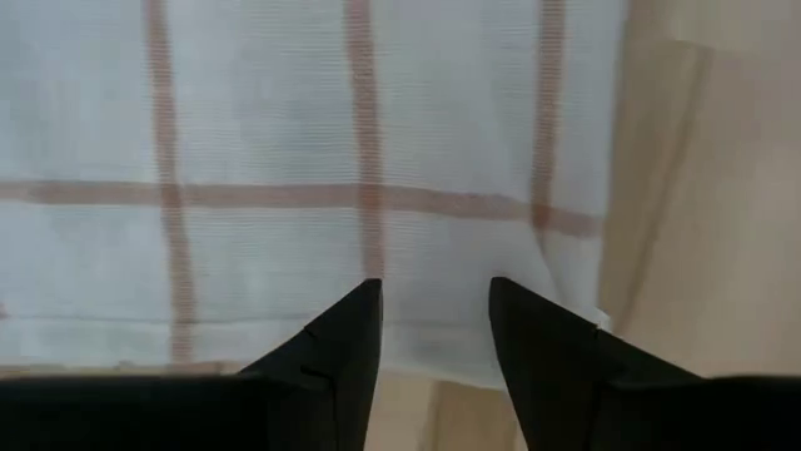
The cloth at <268, 150> is on the left or the right of the end effector?
Left
To aim at the cloth at <268, 150>, must I shift up or down in what my camera sees?
Up
What forward distance along the gripper's axis separates the fingertips from the cloth at <268, 150>?
24 mm
